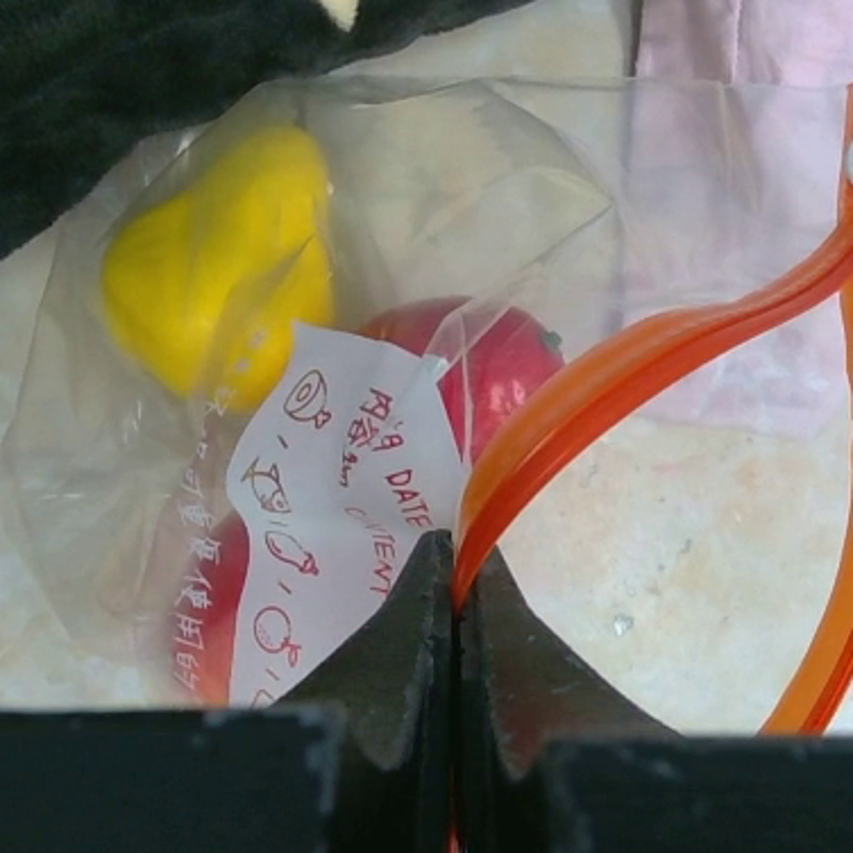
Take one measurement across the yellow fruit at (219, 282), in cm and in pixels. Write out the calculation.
Actual size ≈ 9.3 cm
Endpoints: (147, 365), (323, 164)
Size in pixels = √((323 - 147)² + (365 - 164)²) = 267 px
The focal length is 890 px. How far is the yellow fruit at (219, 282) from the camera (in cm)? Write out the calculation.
Distance from the camera = focal length × actual size / size in pixels = 890 × 9.3 / 267 = 31.0 cm
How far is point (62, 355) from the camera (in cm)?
31.1
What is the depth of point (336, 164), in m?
0.324
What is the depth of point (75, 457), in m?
0.313
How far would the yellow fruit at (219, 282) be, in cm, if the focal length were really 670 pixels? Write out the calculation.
Distance from the camera = focal length × actual size / size in pixels = 670 × 9.3 / 267 = 23.3 cm
